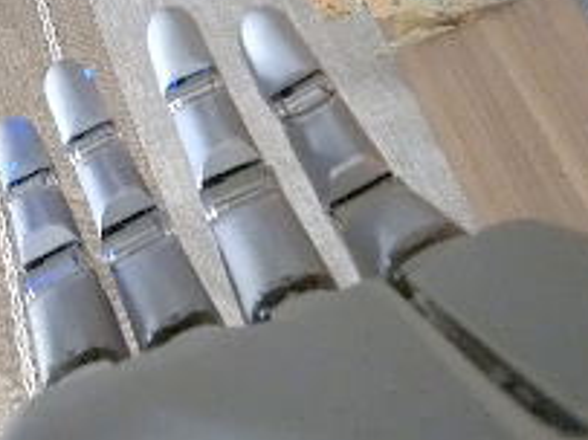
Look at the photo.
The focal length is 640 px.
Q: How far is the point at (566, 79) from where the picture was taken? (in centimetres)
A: 38 centimetres
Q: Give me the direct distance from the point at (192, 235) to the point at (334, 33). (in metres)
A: 0.23 metres
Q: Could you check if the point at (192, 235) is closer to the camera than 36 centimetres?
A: No
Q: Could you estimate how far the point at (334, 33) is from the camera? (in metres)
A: 0.66 metres
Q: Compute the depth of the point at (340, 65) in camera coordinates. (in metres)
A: 0.64 metres
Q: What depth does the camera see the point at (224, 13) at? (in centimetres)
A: 67 centimetres
